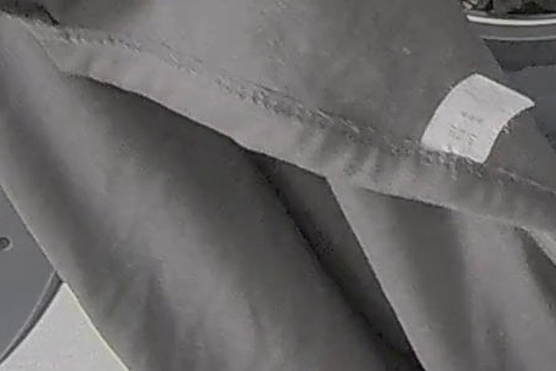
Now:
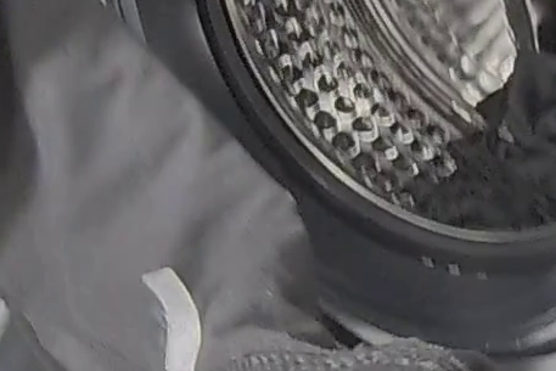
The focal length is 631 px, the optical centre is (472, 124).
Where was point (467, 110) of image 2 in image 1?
out of view
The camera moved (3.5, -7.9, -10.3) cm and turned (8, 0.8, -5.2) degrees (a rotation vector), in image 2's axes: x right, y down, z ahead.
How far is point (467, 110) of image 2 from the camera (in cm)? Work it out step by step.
Same point in image 1: out of view, so can't triangulate
Depth by eye ≈ 58.2 cm
